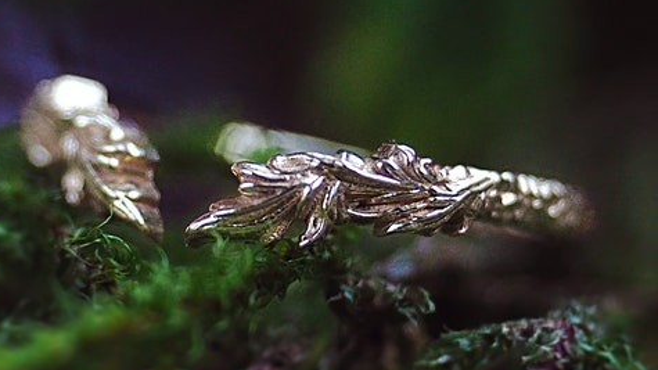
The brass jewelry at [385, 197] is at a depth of 7.6 centimetres.
